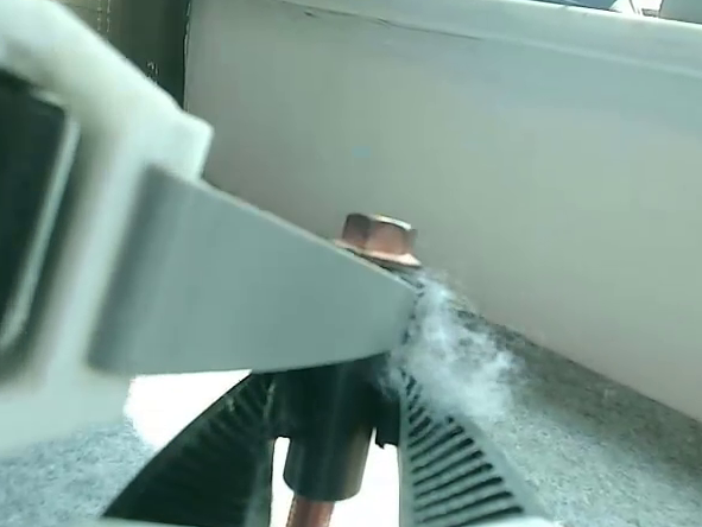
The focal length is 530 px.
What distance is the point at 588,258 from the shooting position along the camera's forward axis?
17.38 inches

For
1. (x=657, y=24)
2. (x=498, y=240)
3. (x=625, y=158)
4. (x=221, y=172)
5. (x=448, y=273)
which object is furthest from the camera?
(x=221, y=172)

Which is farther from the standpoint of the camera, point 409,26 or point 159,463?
point 409,26

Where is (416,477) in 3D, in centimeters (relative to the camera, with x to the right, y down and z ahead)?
(1.1, 3.5, 8.7)

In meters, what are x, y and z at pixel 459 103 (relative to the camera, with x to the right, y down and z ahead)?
(0.098, -0.146, 0.487)

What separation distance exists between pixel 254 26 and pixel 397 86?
212 millimetres

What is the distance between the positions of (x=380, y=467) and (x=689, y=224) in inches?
11.37

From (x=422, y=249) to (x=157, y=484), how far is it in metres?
0.473

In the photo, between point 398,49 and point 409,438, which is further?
point 398,49

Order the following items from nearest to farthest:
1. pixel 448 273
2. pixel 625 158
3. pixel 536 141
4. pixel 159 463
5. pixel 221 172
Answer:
1. pixel 159 463
2. pixel 625 158
3. pixel 536 141
4. pixel 448 273
5. pixel 221 172

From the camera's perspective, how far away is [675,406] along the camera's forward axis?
0.420 m

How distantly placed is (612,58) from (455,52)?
139mm

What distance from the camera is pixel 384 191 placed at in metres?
0.558

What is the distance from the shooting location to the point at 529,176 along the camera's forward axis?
0.460 m

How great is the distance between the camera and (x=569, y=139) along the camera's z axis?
0.433 m

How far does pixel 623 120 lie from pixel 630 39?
59mm

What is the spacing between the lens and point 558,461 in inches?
13.38

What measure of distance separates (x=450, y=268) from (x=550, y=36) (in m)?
0.221

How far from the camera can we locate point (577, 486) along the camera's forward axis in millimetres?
321

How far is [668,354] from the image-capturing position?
417 mm

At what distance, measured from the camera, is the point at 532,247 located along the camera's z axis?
1.540 ft

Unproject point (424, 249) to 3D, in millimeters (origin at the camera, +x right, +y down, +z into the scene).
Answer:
(75, -14, 540)
